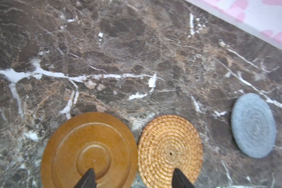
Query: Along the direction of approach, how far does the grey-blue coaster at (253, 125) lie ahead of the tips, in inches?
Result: approximately 5.2 in
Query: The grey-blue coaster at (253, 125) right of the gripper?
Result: yes
